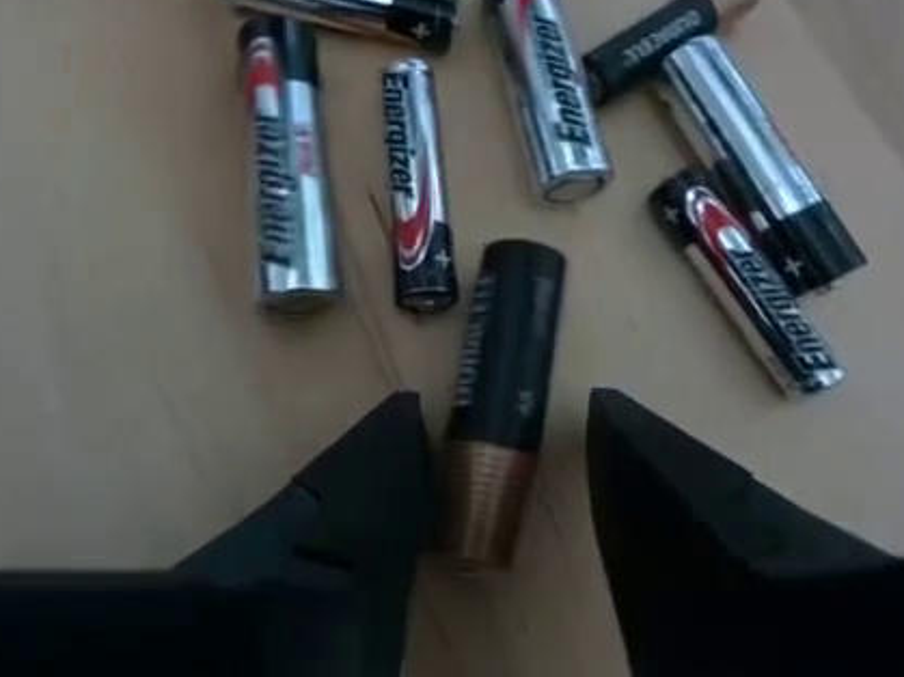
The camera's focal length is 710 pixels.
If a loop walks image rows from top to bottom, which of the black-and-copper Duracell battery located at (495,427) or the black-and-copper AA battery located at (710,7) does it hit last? the black-and-copper Duracell battery
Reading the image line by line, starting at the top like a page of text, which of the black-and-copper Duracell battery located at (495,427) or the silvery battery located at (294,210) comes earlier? the silvery battery
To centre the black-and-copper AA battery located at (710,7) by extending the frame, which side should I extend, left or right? right
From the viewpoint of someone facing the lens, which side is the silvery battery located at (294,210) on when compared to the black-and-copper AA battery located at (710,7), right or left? right
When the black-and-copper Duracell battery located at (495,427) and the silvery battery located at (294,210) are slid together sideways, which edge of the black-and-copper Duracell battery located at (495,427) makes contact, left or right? left
